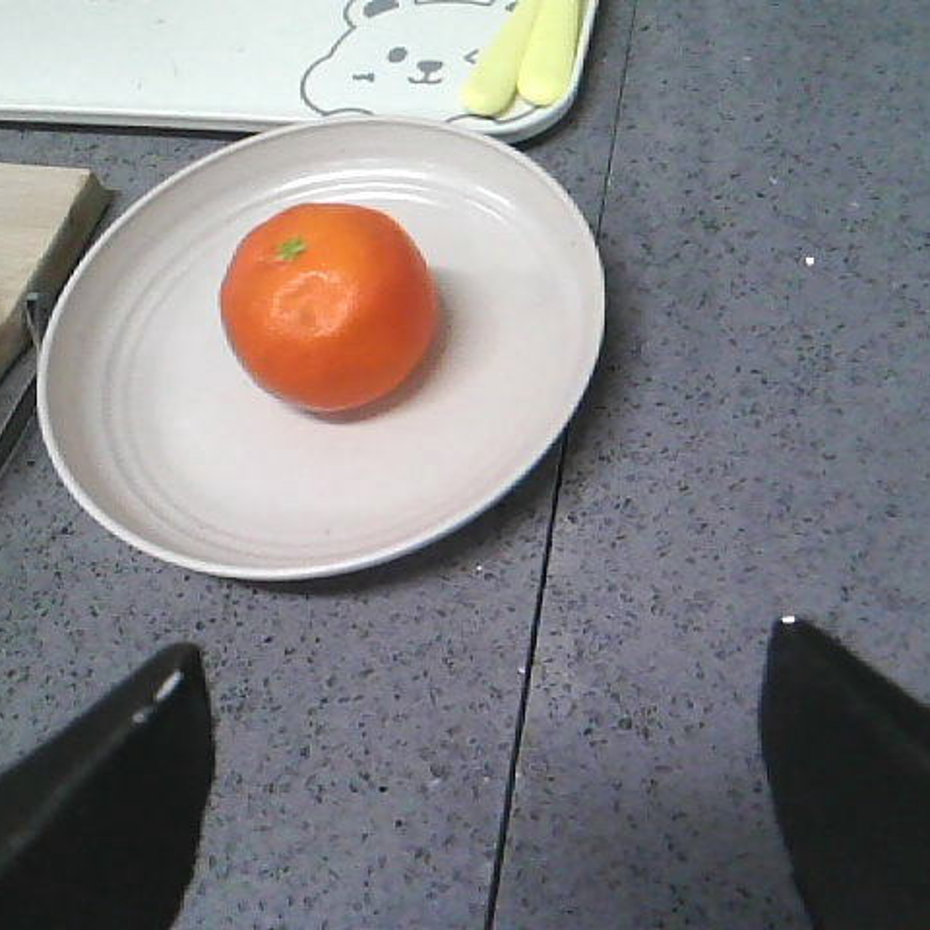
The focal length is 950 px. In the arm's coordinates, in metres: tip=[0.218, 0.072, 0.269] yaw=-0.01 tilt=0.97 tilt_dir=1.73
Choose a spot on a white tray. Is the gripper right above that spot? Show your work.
White tray: at (248, 66)
Going straight down, the gripper lands at: (642, 894)
Error right in the image ≈ -0.138 m
Error up in the image ≈ 0.353 m
Image right, in the arm's axes = (cos(yaw), sin(yaw)) = (cos(-0.01), sin(-0.01)) = (1.000, -0.010)
Image up, in the arm's axes = (-sin(yaw), cos(yaw)) = (0.010, 1.000)
Move = error right × image right + error up × image up = -0.138 × (1.000, -0.010) + 0.353 × (0.010, 1.000) = (-0.134, 0.354) m
New position = tip + move = (0.218, 0.072) + (-0.134, 0.354) = (0.084, 0.426) m
Length of the move = √((-0.134)² + 0.354²) = 0.379 m
Lined up (within 0.02 m)? 0.379 ≥ 0.02, so no
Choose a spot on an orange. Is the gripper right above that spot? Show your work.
Orange: at (326, 285)
Going straight down, the gripper lands at: (642, 894)
Error right in the image ≈ -0.070 m
Error up in the image ≈ 0.163 m
Image right, in the arm's axes = (cos(yaw), sin(yaw)) = (cos(-0.01), sin(-0.01)) = (1.000, -0.010)
Image up, in the arm's axes = (-sin(yaw), cos(yaw)) = (0.010, 1.000)
Move = error right × image right + error up × image up = -0.070 × (1.000, -0.010) + 0.163 × (0.010, 1.000) = (-0.068, 0.164) m
New position = tip + move = (0.218, 0.072) + (-0.068, 0.164) = (0.150, 0.236) m
Length of the move = √((-0.068)² + 0.164²) = 0.178 m
Lined up (within 0.02 m)? 0.178 ≥ 0.02, so no
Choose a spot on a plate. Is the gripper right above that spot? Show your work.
Plate: at (219, 479)
Going straight down, the gripper lands at: (642, 894)
Error right in the image ≈ -0.126 m
Error up in the image ≈ 0.134 m
Image right, in the arm's axes = (cos(yaw), sin(yaw)) = (cos(-0.01), sin(-0.01)) = (1.000, -0.010)
Image up, in the arm's axes = (-sin(yaw), cos(yaw)) = (0.010, 1.000)
Move = error right × image right + error up × image up = -0.126 × (1.000, -0.010) + 0.134 × (0.010, 1.000) = (-0.125, 0.135) m
New position = tip + move = (0.218, 0.072) + (-0.125, 0.135) = (0.093, 0.207) m
Length of the move = √((-0.125)² + 0.135²) = 0.184 m
Lined up (within 0.02 m)? 0.184 ≥ 0.02, so no
